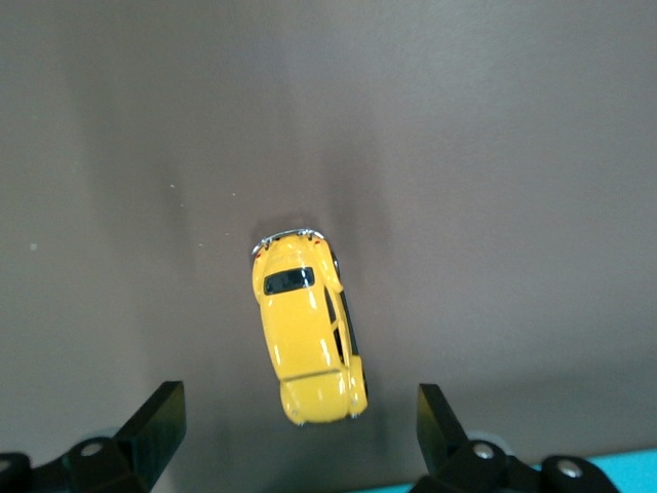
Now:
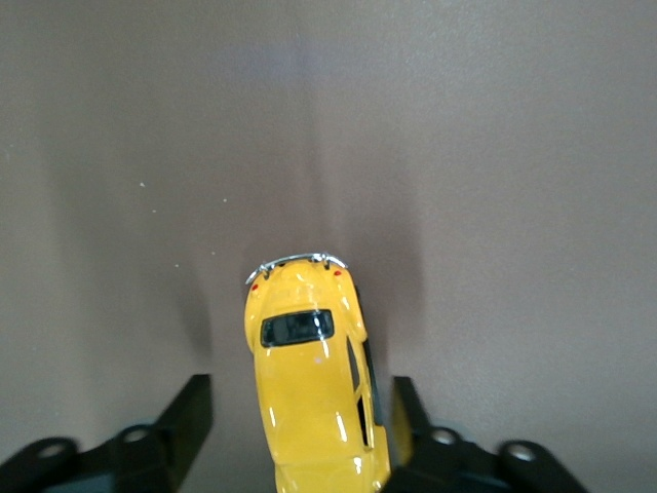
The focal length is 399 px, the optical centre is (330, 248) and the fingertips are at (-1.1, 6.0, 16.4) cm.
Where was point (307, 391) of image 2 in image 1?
[298, 324]
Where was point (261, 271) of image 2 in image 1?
[262, 244]
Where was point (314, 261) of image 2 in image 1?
[300, 234]
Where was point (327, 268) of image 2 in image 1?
[310, 239]
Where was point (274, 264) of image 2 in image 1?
[272, 238]
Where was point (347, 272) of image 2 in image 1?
[324, 241]
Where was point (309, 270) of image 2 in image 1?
[297, 241]
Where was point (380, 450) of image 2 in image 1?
[356, 373]
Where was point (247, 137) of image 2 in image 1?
[247, 146]
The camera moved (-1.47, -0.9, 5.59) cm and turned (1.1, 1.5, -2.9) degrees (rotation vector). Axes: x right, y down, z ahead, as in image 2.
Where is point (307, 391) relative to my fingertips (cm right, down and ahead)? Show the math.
Match in image 1: (298, 324)
Lens distortion: small
Without the rotation = (298, 324) rotated by (-1.1, -1.5, 2.9) degrees = (283, 330)
Parallax in y = 330 - 391 = -61 px
Pixels from centre = 330 - 248 = 82 px
Depth = (focal length · move down - pixels from centre · move ahead) / parallax = (399 · (-0.9) - 82 · 5.59) / (-61) = (-359.1 - 458.38) / (-61) = -817.48 / (-61) = 13.4 cm
Right of the camera = (x - centre x) · depth / focal length = (307 - 330) · 13.4 / 399 = -0.8 cm
Down from the camera = (y - centre y) · depth / focal length = (391 - 248) · 13.4 / 399 = 4.8 cm
From the fingertips = (right, down, depth) - fingertips = (-0.8, 4.8, 13.4) - (-1.1, 6.0, 16.4) = (0.3, -1.2, -3.0) cm
Between the fingers? maybe
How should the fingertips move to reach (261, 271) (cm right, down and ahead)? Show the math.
Match in image 1: (262, 244)
Lens distortion: small
Without the rotation = (262, 244) rotated by (-1.1, -1.5, 2.9) degrees = (251, 248)
Parallax in y = 248 - 271 = -23 px
Pixels from centre = 248 - 248 = 0 px
Depth = (focal length · move down - pixels from centre · move ahead) / parallax = (399 · (-0.9) - 0 · 5.59) / (-23) = (-359.1 - 0) / (-23) = -359.1 / (-23) = 15.6 cm
Right of the camera = (x - centre x) · depth / focal length = (261 - 330) · 15.6 / 399 = -2.7 cm
Down from the camera = (y - centre y) · depth / focal length = (271 - 248) · 15.6 / 399 = 0.9 cm
From the fingertips = (right, down, depth) - fingertips = (-2.7, 0.9, 15.6) - (-1.1, 6.0, 16.4) = (-1.6, -5.1, -0.8) cm
Between the fingers? no
